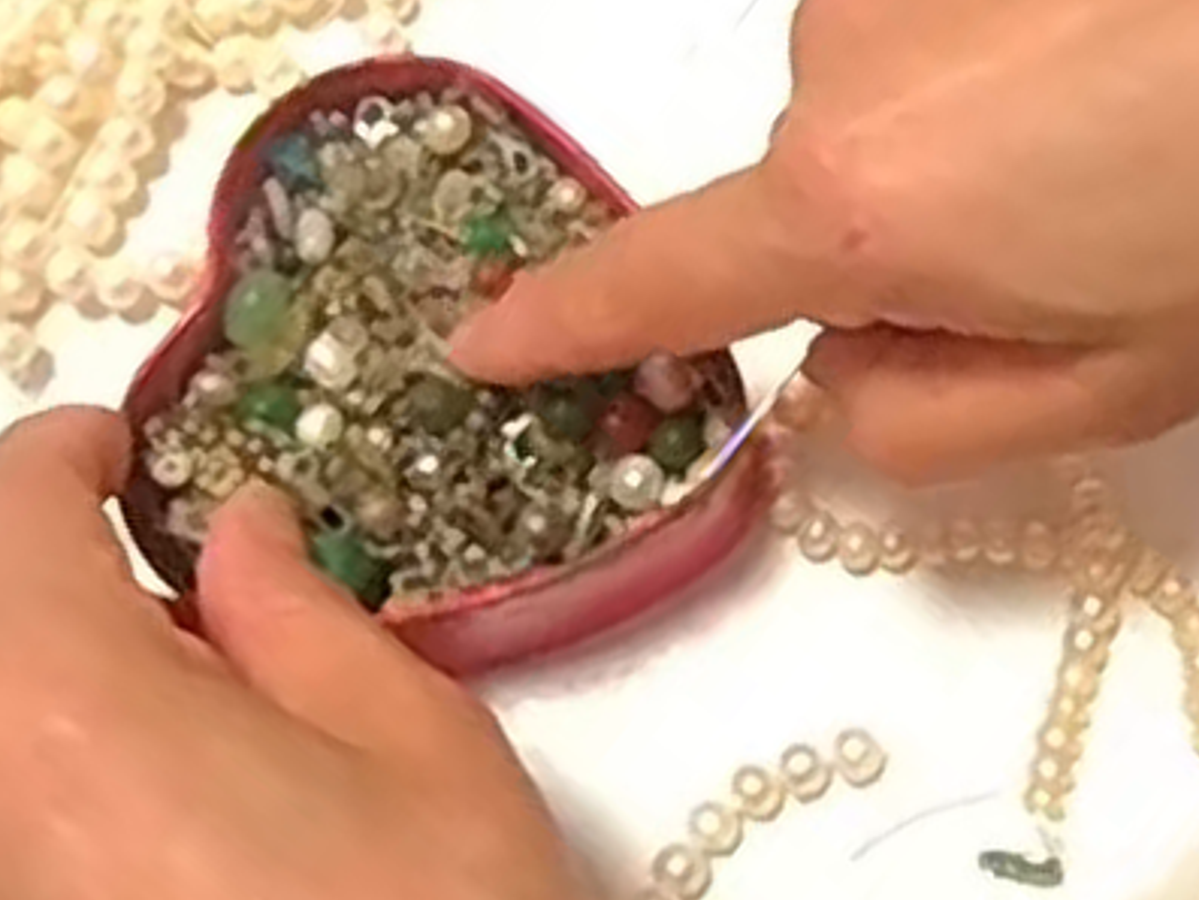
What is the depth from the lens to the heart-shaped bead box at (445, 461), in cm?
31.1
